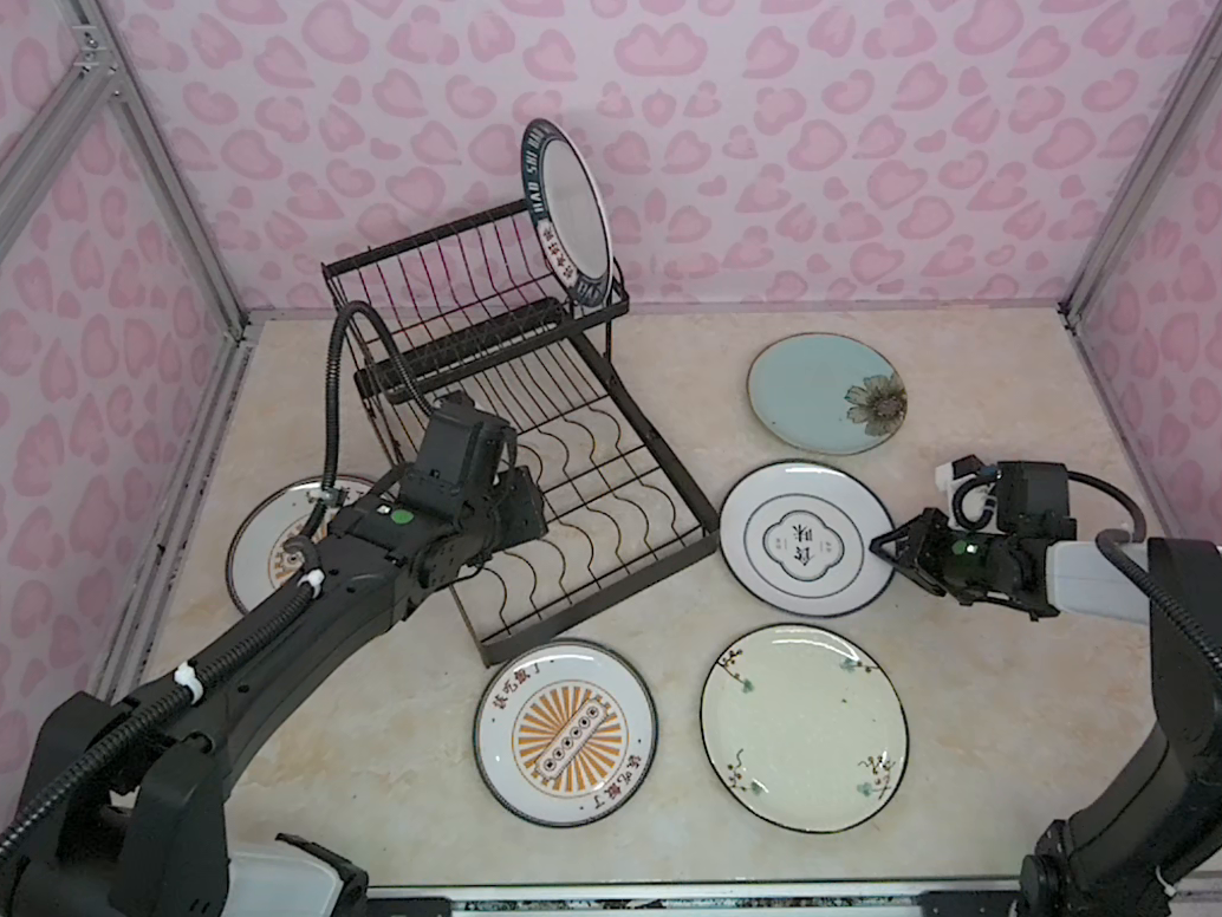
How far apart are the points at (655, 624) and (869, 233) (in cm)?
59.0
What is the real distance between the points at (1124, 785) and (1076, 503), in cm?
26.5
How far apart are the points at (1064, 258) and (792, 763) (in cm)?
78.2
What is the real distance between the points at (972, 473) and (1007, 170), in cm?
41.8
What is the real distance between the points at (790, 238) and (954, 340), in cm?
26.8
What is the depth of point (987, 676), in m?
0.90
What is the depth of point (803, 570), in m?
0.97
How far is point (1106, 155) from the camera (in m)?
1.08
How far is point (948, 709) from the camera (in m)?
0.89
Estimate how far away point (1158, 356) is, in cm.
110.9
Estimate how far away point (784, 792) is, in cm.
82.3
